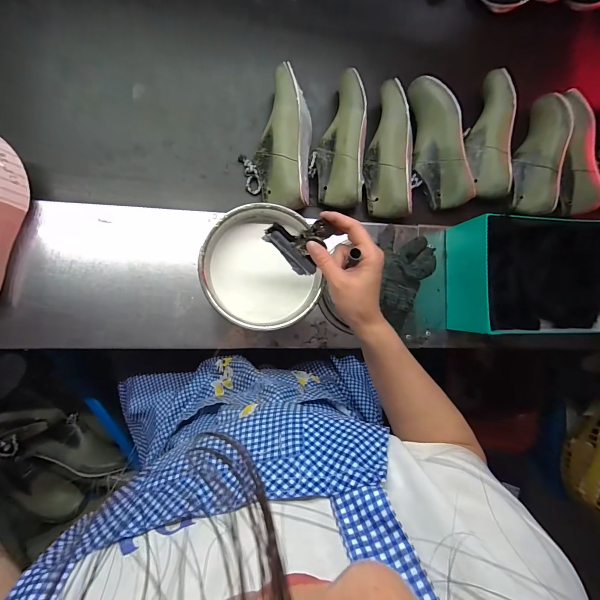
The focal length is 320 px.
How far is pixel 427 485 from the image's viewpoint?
0.752 ft

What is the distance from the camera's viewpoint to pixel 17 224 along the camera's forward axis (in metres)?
0.476

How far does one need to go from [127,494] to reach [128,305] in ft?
1.031

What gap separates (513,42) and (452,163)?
0.360m

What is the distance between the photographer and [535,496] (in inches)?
36.51

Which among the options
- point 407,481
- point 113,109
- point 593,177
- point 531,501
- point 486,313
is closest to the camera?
point 407,481

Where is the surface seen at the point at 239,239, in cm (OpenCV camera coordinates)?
(-8.9, -8.9, 47.4)

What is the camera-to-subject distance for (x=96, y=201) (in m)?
0.537

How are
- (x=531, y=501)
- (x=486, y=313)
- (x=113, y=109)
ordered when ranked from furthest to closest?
(x=531, y=501)
(x=113, y=109)
(x=486, y=313)

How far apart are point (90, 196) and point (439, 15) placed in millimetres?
769

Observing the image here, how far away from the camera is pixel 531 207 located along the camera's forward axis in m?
0.641

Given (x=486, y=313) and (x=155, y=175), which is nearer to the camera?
(x=486, y=313)

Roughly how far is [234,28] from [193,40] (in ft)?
0.254

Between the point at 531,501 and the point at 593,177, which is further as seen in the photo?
the point at 531,501

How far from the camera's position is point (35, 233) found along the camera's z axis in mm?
491

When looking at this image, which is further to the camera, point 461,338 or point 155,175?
point 461,338

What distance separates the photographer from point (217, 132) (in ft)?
1.886

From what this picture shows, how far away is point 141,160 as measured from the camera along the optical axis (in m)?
0.557

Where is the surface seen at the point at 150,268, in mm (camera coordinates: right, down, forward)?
(-243, -51, 522)

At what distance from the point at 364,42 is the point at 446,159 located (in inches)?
12.20

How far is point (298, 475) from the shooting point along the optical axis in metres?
0.248

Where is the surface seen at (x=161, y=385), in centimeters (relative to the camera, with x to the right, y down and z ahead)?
(-25.1, 15.5, 58.4)

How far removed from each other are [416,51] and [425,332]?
1.895 feet
